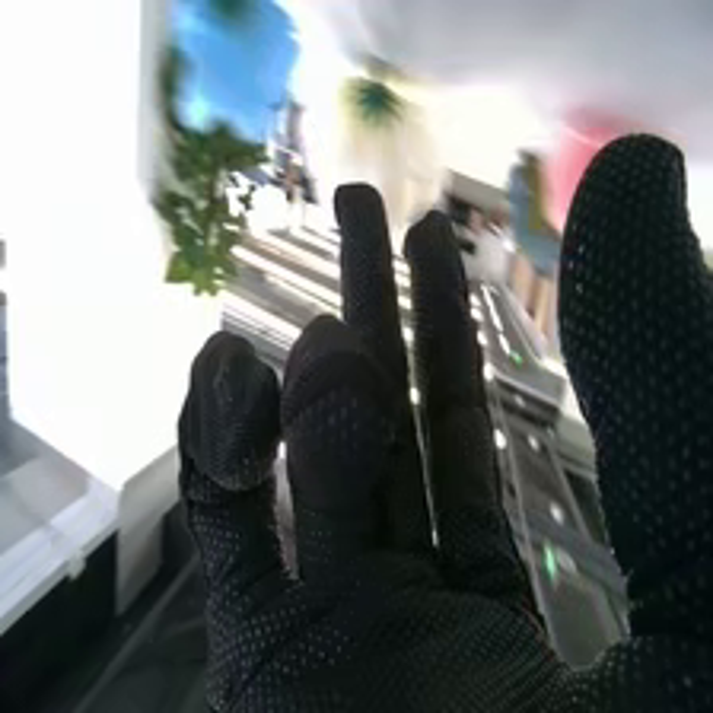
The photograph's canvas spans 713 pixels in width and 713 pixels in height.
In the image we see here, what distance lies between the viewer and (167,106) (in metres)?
3.15

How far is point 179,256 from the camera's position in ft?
10.96

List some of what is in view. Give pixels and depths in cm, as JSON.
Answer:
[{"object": "leafy plant", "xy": [205, 198], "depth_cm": 328.0}]
